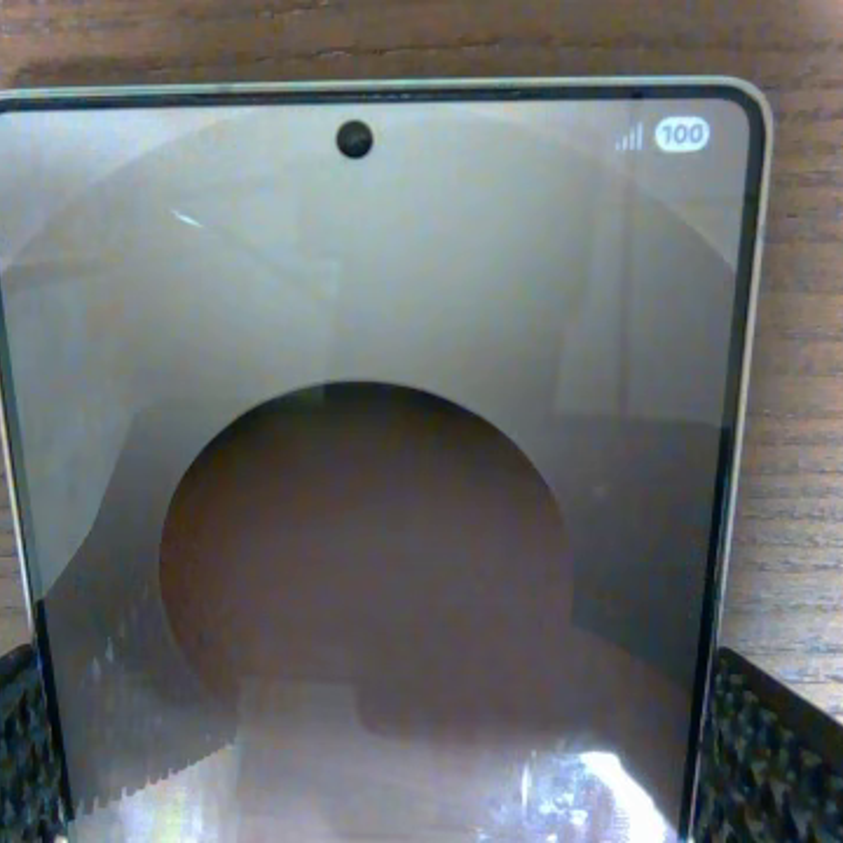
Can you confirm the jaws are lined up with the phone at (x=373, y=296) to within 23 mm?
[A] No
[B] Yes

A

